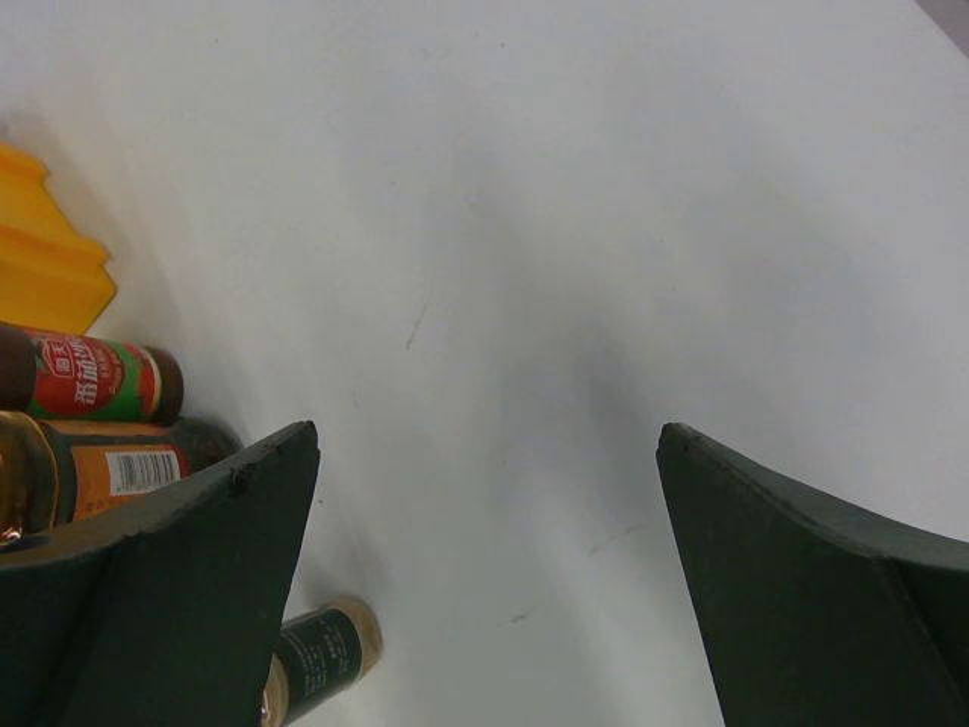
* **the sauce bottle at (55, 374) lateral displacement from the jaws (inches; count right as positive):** -7.5
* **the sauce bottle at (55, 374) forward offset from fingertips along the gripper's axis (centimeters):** 7.9
